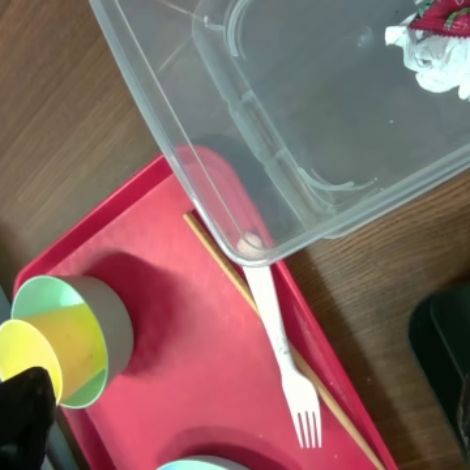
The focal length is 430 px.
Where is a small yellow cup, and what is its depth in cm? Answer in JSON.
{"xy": [52, 340], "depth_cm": 30.3}
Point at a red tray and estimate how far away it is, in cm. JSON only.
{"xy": [195, 402], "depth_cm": 36.4}
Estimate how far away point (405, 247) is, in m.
0.267
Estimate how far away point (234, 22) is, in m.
0.288
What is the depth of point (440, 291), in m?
0.262
